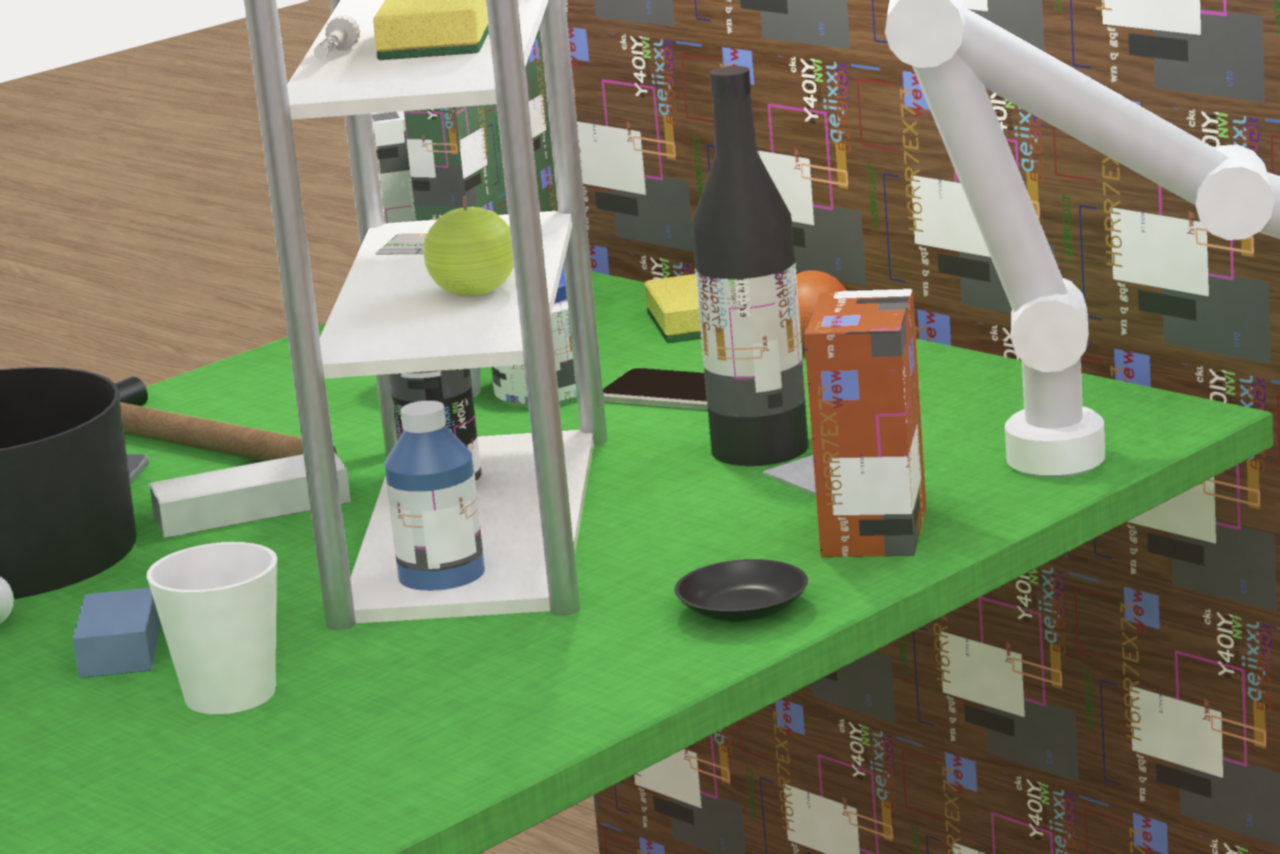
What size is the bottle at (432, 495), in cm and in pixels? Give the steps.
Physical span ~ 13.3 cm
Edge pixels: (420, 401), (444, 589)
Span in the image = sqrt((444 - 420)**2 + (589 - 401)**2) = 190 px
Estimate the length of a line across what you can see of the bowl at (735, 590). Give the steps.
Physical span ~ 8.8 cm
Edge pixels: (674, 590), (803, 590)
Span in the image = 803 - 674 = 129 px
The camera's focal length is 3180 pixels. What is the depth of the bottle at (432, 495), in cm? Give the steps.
Depth = focal length * physical span / span in the image = 3180 * 13.3 / 190 = 222.6 cm
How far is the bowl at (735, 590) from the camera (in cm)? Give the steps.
Depth = focal length * physical span / span in the image = 3180 * 8.8 / 129 = 216.9 cm
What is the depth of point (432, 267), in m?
2.244
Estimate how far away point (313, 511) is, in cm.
217.3
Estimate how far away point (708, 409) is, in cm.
245.1
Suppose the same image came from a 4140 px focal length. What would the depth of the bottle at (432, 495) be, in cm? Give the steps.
Depth = focal length * physical span / span in the image = 4140 * 13.3 / 190 = 289.8 cm
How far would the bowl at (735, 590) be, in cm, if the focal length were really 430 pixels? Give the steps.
Depth = focal length * physical span / span in the image = 430 * 8.8 / 129 = 29.3 cm
